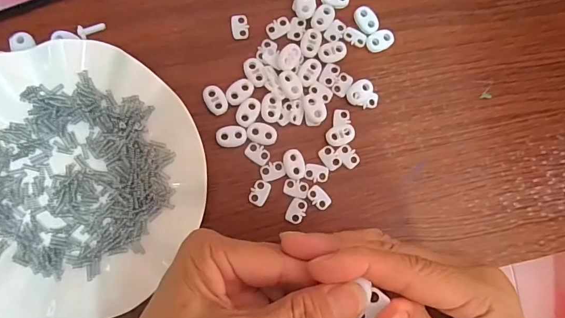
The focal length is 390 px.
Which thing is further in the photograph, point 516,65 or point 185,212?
point 516,65

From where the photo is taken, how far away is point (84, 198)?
0.888ft

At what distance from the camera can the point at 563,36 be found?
341 millimetres

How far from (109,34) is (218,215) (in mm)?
160

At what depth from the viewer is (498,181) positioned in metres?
0.325

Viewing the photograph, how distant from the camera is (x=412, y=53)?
323mm

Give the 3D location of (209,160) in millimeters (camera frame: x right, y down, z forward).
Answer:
(-55, 1, 292)

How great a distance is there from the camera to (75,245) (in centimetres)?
26.8

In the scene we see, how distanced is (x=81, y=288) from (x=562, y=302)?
3.229ft

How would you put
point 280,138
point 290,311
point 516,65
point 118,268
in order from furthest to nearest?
1. point 516,65
2. point 280,138
3. point 118,268
4. point 290,311

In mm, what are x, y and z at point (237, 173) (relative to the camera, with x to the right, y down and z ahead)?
(-34, 11, 293)

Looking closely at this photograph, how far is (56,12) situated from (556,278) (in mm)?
1028

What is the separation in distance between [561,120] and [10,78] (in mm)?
425

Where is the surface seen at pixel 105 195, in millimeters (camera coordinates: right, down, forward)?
(-126, 26, 273)

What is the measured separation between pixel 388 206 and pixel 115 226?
0.204 metres

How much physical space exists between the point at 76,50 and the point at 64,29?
36mm

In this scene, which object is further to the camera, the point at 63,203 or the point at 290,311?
the point at 63,203

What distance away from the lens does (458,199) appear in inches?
12.52

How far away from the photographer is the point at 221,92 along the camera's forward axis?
0.963ft

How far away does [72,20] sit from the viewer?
286mm

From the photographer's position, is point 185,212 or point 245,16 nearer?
point 185,212

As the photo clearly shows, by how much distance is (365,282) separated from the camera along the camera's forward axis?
17.6 cm

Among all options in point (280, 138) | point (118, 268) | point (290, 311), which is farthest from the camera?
point (280, 138)
